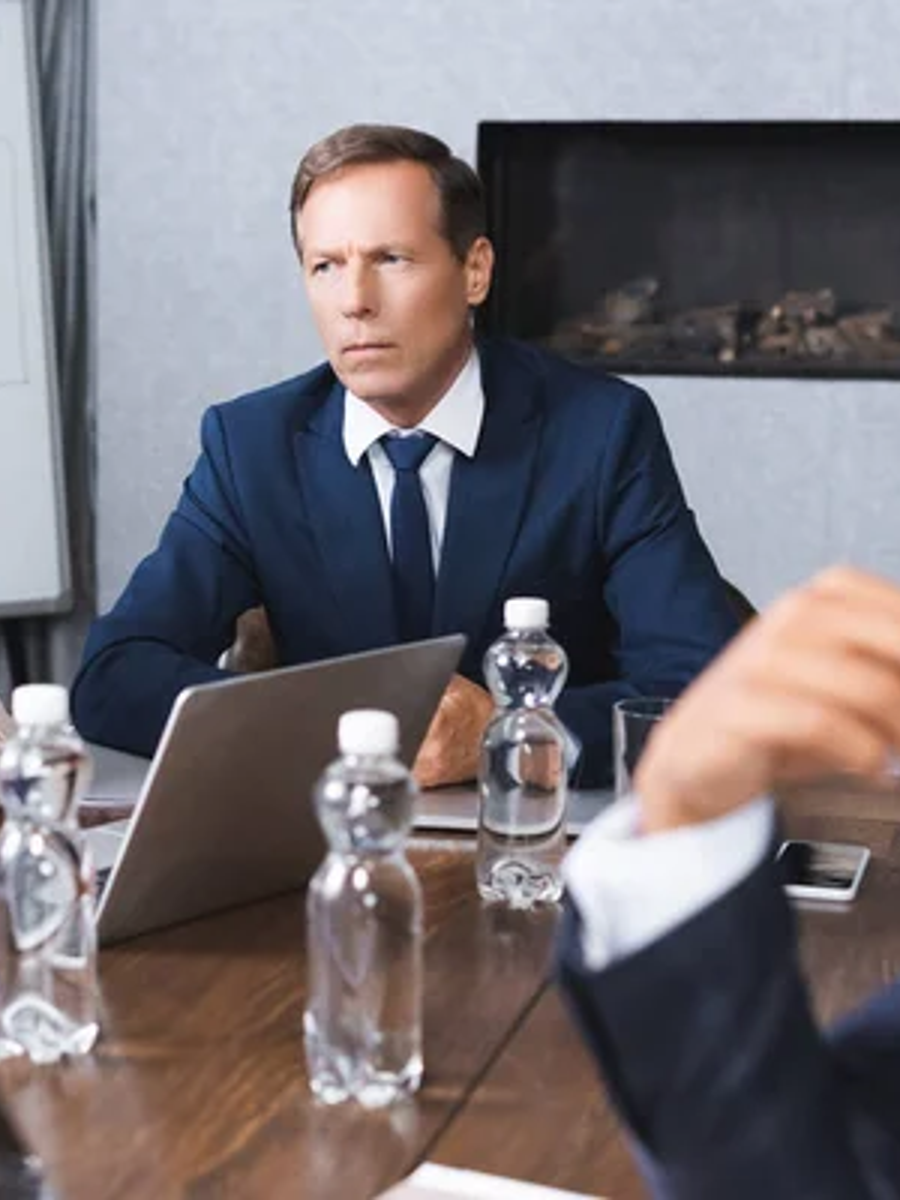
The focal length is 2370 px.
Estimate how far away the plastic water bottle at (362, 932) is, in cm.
126.0
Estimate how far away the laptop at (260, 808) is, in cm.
151.6
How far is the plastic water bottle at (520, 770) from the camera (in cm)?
165.9
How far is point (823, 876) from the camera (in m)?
1.68
